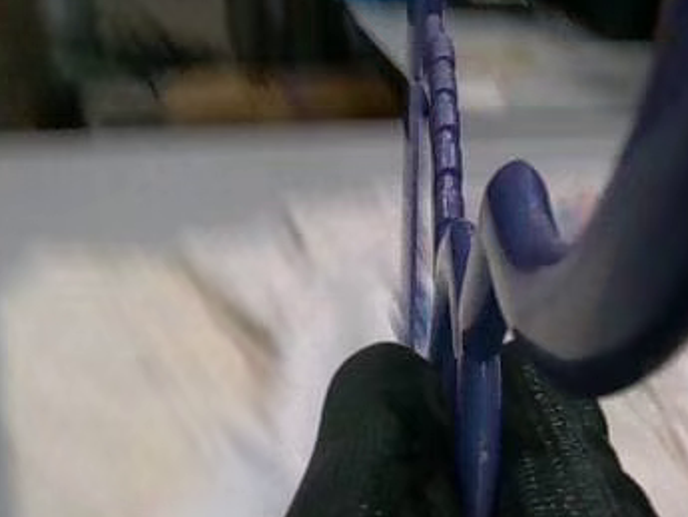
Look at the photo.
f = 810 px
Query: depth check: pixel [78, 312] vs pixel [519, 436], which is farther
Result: Pixel [78, 312]
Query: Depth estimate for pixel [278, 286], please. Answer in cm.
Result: 46.3 cm
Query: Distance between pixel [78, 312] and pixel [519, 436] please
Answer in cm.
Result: 41.1 cm
